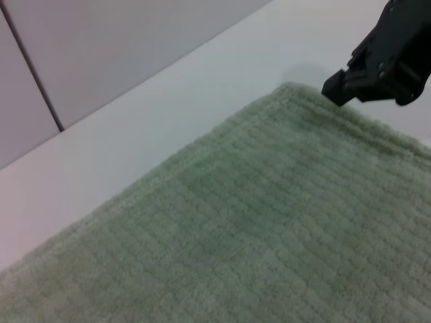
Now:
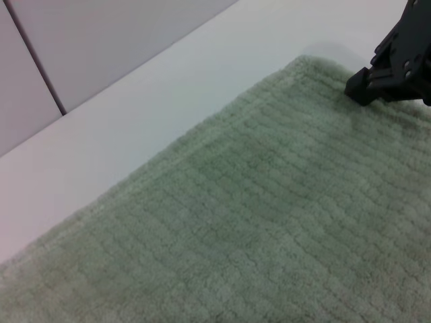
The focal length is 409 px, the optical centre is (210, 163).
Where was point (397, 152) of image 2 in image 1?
[373, 175]
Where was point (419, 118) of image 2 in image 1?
[394, 143]
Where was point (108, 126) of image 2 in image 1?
[103, 143]
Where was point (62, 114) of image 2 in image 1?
[60, 130]
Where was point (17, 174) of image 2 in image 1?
[16, 187]
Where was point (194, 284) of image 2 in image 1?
[182, 294]
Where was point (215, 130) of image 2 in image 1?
[205, 149]
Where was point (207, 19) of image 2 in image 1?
[200, 43]
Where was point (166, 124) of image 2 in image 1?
[158, 143]
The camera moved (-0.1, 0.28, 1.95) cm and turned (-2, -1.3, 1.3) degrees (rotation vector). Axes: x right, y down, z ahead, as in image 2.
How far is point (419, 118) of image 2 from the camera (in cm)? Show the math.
In image 1: (394, 143)
Lens distortion: small
With the camera's turn undone = (394, 143) rotated by (2, 1.3, -1.3) degrees = (405, 124)
Disparity in x = 405 − 419 = -14 px
Pixels from centre = 405 − 210 = 195 px
Depth = (focal length × move right − pixels from centre × move ahead) ÷ disparity = (409 × (-0.1) − 195 × 1.95) ÷ (-14) = (-40.9 − 380.25) ÷ (-14) = -421.15 ÷ (-14) = 30.1 cm
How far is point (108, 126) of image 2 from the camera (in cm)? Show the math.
In image 1: (103, 143)
Lens distortion: small
With the camera's turn undone = (103, 143) rotated by (2, 1.3, -1.3) degrees = (112, 131)
Disparity in y = 131 − 126 = 5 px, too small to triangulate
Estimated depth ≈ 34.0 cm
